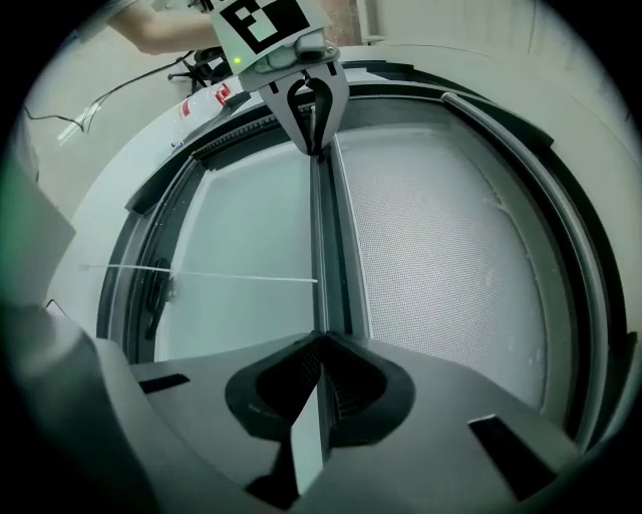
1. Camera distance of point (247, 196) (m)? Leave out the unit.
0.302
2. Is point (283, 256) or is point (313, 145) the farther one from the camera?
point (283, 256)
3. Quick one: point (424, 220) or point (446, 154), which is farther out from the camera?
point (446, 154)
4. From where the camera stands, is point (426, 345) or point (435, 136) closer?
point (426, 345)
